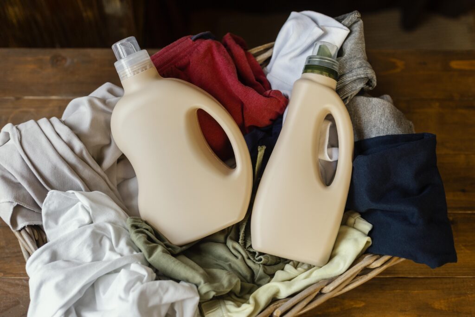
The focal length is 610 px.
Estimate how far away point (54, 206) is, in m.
0.776
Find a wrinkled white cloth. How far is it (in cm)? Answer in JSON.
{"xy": [300, 46], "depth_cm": 87.0}
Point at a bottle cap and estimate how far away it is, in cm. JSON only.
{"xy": [130, 58], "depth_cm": 77.1}
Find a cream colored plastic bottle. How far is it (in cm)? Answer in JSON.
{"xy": [298, 173], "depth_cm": 78.2}
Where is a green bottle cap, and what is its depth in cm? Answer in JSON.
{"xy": [323, 60], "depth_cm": 79.5}
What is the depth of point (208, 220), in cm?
79.5
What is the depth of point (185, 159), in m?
0.787
